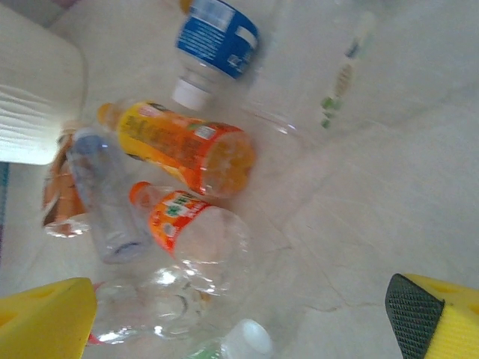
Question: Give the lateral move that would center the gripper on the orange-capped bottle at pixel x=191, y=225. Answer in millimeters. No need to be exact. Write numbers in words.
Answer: left: thirty-seven millimetres

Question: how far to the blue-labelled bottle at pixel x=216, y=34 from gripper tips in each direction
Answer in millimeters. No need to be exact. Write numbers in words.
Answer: left: eighteen millimetres, up: seventy-four millimetres, forward: one hundred ninety-five millimetres

